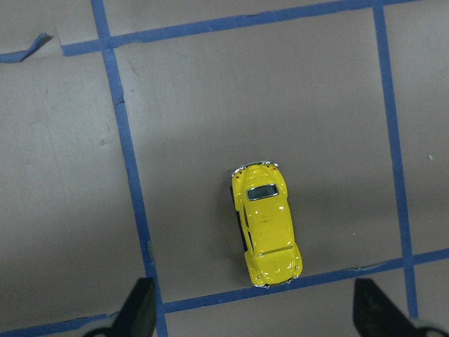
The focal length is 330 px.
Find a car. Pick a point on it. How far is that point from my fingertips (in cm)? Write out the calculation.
Where the fingertips would meet: pixel (251, 286), depth ≈ 16.0 cm
Car: pixel (273, 259), depth ≈ 27.3 cm
Ahead = object depth - fingertip depth = 27.3 - 16.0 = 11.3 cm
Right of the fingertips ≈ 2.7 cm
Down from the fingertips ≈ 1.8 cm
Distance = sqrt(ahead^2 + right^2 + down^2) = sqrt(11.3^2 + 2.7^2 + 1.8^2) = 11.8 cm
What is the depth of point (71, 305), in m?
0.30
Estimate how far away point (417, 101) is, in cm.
29.9
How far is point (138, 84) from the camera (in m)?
0.28
